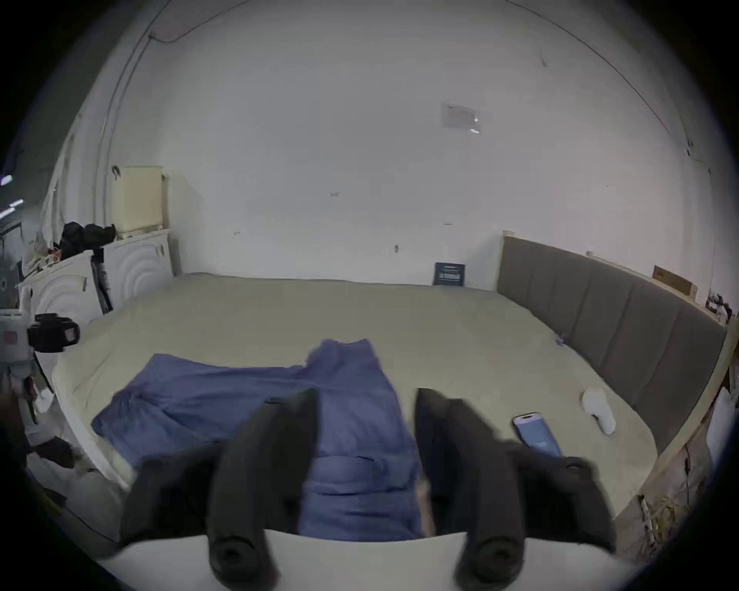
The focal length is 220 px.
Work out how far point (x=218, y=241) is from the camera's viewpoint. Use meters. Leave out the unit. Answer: 1.207
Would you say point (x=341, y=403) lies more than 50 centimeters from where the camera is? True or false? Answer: false
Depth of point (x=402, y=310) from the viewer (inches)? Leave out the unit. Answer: 32.3
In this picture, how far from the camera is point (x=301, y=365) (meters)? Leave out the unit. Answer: 0.482
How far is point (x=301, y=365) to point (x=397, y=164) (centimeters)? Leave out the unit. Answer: 105.3
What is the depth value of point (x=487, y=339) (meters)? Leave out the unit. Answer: 0.607
